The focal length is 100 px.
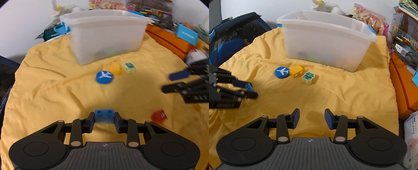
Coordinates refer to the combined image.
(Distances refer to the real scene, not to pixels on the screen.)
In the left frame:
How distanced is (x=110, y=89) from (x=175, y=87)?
132 millimetres

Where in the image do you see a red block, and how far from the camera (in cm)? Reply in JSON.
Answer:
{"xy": [158, 116], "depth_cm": 14.2}

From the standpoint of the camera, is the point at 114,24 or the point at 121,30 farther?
the point at 121,30

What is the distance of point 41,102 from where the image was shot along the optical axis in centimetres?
17.4

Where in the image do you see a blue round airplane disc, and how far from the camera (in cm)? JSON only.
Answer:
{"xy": [104, 77], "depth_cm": 21.5}

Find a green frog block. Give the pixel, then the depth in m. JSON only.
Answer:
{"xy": [129, 67], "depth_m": 0.233}

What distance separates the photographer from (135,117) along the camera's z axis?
0.16 metres

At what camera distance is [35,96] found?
185 millimetres

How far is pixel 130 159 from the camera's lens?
0.05 metres

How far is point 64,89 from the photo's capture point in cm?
19.5

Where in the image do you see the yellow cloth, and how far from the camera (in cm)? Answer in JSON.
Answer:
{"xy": [52, 99], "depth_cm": 18.1}

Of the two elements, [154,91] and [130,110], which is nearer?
[130,110]

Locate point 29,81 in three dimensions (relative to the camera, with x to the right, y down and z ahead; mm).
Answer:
(-209, -31, 211)

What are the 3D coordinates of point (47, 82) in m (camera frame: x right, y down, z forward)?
(-0.136, -0.025, 0.203)

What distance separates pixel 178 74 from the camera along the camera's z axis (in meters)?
0.17

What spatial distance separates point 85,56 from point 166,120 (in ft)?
0.81

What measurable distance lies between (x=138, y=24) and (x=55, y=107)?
0.32 m

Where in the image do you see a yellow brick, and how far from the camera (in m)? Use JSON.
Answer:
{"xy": [115, 68], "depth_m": 0.230}

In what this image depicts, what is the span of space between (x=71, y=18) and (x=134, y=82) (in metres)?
0.30

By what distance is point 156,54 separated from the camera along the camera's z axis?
307 millimetres

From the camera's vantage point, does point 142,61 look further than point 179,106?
Yes

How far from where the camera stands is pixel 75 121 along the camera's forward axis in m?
0.09

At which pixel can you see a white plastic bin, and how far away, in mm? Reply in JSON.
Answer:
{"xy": [107, 36], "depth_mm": 228}
